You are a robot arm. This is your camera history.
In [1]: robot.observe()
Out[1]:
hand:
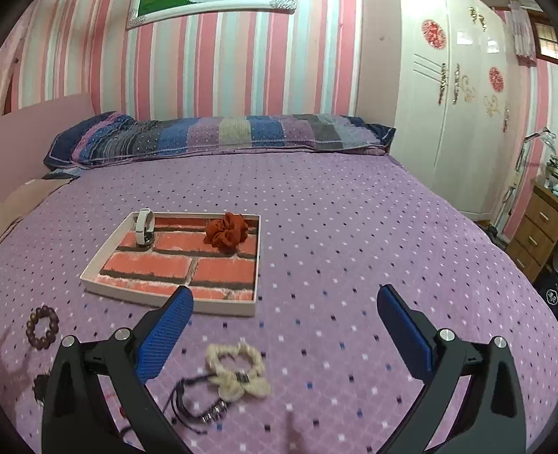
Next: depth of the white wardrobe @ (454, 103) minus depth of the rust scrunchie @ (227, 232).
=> 54.5 centimetres.
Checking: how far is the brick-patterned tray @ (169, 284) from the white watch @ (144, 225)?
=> 15.9 centimetres.
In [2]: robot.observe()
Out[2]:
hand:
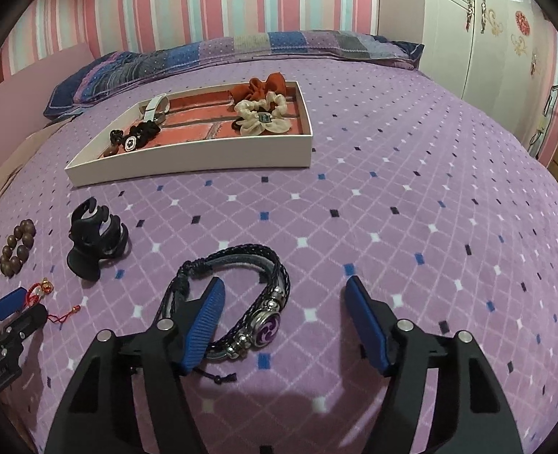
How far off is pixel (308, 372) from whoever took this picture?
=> 9.4 centimetres.
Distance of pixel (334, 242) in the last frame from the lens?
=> 14.9 centimetres.
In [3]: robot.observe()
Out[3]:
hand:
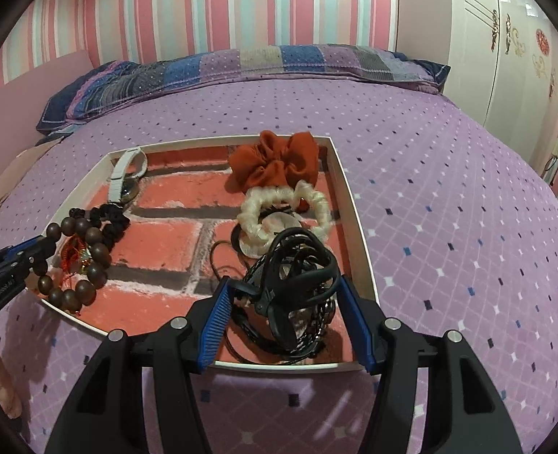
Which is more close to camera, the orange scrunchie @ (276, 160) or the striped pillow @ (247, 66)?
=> The orange scrunchie.
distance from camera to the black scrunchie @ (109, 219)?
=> 18.3 centimetres.
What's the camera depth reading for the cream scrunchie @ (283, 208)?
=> 19.0 centimetres.
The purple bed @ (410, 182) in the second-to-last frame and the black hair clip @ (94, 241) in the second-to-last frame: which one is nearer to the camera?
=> The black hair clip.
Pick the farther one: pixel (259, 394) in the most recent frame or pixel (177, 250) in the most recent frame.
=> Pixel (177, 250) in the most recent frame.
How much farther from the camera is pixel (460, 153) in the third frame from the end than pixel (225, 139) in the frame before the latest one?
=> 98.0 centimetres.
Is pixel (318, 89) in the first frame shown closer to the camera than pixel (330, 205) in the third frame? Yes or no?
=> No.
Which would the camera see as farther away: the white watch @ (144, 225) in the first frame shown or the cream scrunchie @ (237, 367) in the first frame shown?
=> The white watch.
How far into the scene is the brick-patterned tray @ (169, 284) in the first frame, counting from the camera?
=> 34.5 centimetres.
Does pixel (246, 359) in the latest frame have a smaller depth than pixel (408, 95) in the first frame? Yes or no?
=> Yes.
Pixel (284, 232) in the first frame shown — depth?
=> 50.0 centimetres.
